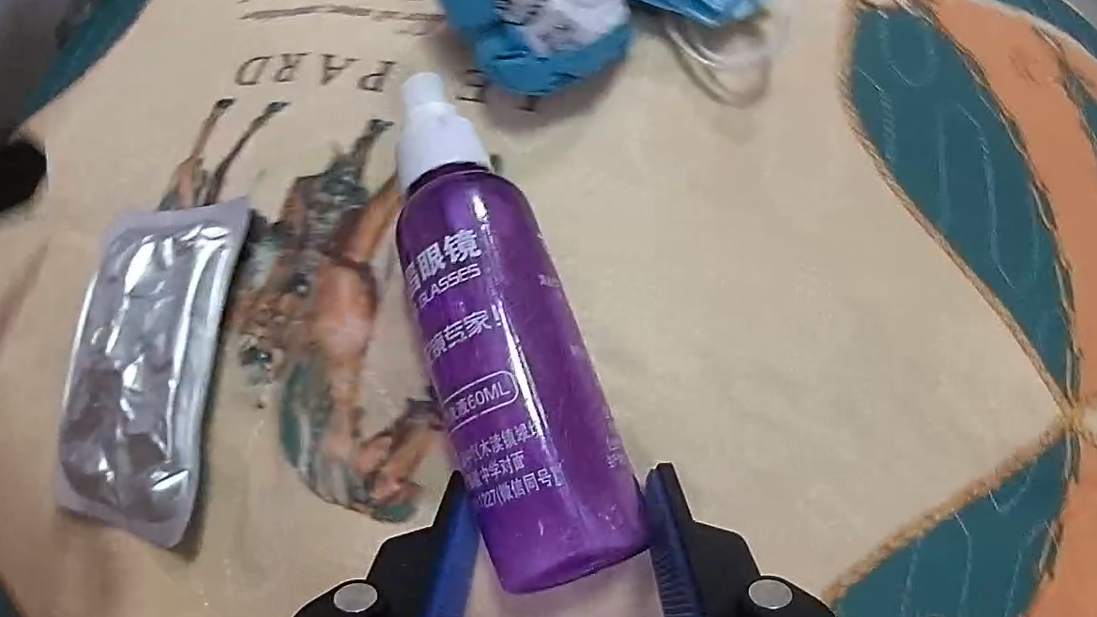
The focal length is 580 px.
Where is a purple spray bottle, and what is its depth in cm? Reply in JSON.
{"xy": [510, 327], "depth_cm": 10.4}
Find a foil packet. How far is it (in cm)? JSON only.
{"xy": [144, 364], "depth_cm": 12.5}
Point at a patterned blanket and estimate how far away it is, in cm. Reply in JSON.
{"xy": [754, 289], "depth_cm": 13.8}
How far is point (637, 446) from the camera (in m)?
0.129
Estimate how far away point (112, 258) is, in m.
0.135
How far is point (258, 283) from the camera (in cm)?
14.1
